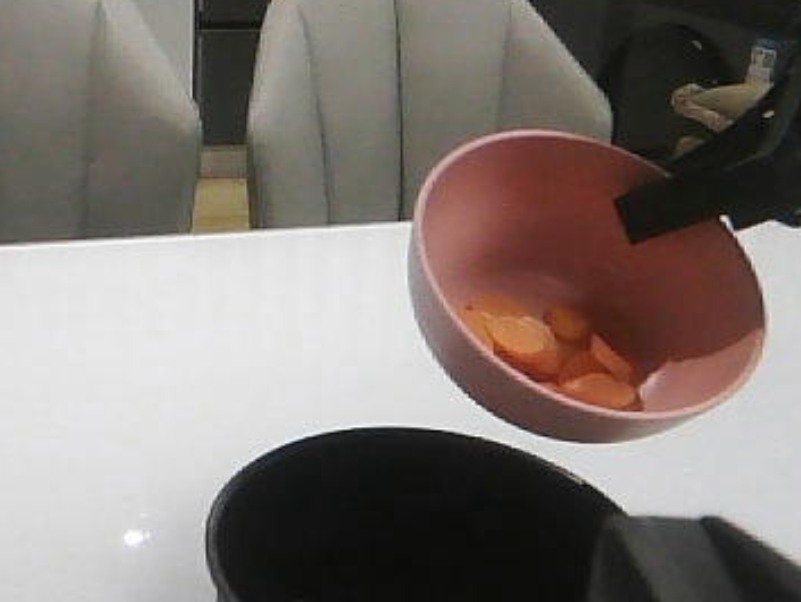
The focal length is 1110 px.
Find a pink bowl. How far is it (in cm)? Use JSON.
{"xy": [517, 218], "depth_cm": 45.6}
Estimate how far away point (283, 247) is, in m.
0.939
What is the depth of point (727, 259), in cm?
42.4
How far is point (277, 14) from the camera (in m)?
1.380
